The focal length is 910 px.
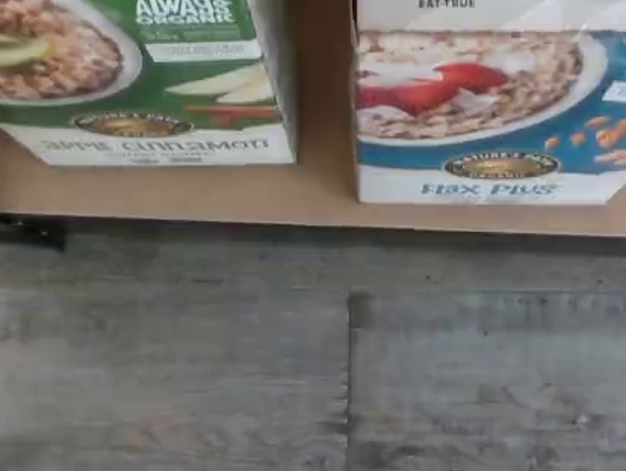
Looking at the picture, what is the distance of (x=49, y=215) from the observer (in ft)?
1.598

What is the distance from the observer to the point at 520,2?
0.266 m

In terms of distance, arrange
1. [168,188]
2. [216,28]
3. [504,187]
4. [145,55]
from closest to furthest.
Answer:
[216,28] < [145,55] < [504,187] < [168,188]

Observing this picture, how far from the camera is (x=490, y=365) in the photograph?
0.529 m

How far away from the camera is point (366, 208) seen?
46.9 cm

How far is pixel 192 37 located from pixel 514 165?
15.1cm

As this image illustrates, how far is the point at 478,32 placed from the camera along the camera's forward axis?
0.876ft

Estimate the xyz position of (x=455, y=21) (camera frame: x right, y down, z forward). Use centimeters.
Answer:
(4.2, -6.3, 26.7)

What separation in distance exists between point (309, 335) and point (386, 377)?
0.052 metres

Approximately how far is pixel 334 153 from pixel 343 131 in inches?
0.50

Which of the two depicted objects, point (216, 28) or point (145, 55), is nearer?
point (216, 28)

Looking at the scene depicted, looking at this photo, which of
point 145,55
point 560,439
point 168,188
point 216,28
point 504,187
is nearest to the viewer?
point 216,28

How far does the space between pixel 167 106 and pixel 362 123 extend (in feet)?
0.274

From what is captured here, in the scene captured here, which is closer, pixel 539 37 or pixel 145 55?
pixel 539 37

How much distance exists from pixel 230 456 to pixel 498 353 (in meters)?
0.167

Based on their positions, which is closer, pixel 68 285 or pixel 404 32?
pixel 404 32

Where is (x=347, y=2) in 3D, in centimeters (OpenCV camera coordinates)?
(1.8, -12.2, 48.3)

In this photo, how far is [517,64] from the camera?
11.39 inches

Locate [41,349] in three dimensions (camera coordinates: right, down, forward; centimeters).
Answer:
(-15.9, 6.7, 55.1)

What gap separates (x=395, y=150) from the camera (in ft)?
1.203

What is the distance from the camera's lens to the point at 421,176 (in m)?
0.398

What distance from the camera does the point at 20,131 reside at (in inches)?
16.19

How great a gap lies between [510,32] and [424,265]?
0.284 m
